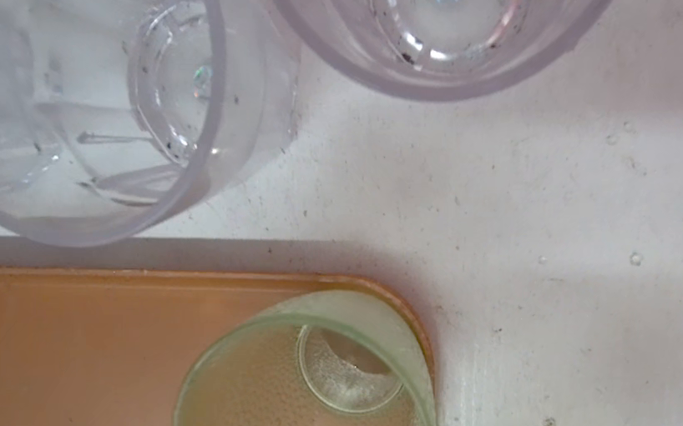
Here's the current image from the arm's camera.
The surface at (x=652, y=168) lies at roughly 19.5 centimeters from the camera.
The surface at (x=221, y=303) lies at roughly 23.3 centimeters from the camera.
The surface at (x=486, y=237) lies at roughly 20.9 centimeters from the camera.
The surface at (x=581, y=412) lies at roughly 20.6 centimeters from the camera.
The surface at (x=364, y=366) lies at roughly 21.9 centimeters from the camera.
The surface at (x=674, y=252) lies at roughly 19.4 centimeters from the camera.
